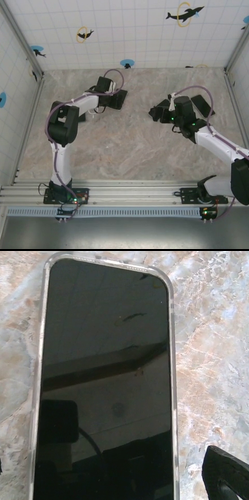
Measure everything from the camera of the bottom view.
finger-to-black-screened phone seen at (105, 376) gap - 4.0 centimeters
